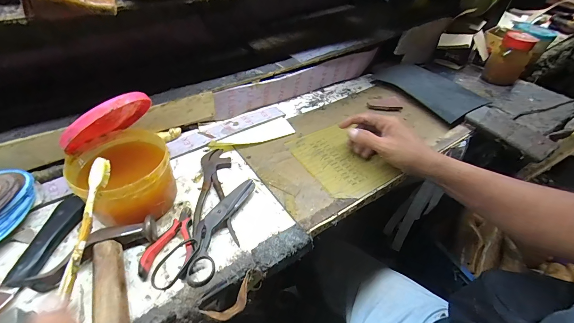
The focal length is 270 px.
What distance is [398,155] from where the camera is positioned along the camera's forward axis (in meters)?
0.43

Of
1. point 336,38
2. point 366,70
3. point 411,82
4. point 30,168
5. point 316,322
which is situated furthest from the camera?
point 316,322

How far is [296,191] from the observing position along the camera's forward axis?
438 mm

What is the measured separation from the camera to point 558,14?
110.9cm

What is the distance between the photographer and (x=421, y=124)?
1.983ft

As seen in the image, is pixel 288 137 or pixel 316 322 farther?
pixel 316 322

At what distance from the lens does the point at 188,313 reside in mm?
303

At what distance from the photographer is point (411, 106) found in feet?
2.07

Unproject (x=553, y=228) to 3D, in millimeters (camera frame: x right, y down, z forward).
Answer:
(353, 88, 363)

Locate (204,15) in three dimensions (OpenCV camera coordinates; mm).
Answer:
(-198, -351, 659)

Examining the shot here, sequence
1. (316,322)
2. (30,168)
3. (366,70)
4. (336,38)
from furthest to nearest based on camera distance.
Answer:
(316,322)
(336,38)
(366,70)
(30,168)

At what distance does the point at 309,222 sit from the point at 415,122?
0.38 metres

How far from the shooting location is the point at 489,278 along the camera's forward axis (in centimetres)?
39.3

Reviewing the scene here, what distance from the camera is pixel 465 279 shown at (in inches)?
34.09

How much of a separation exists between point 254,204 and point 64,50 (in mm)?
512

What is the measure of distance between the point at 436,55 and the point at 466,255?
63.5 cm

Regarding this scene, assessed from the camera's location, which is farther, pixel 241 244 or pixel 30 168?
pixel 30 168

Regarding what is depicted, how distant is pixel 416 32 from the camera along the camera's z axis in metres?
0.75

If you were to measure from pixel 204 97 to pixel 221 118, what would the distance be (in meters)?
0.08

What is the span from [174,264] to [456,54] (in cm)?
87.2

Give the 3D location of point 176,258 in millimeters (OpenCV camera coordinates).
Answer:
(-141, 123, 347)

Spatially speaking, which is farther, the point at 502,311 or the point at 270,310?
the point at 270,310

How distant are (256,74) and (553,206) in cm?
51.6
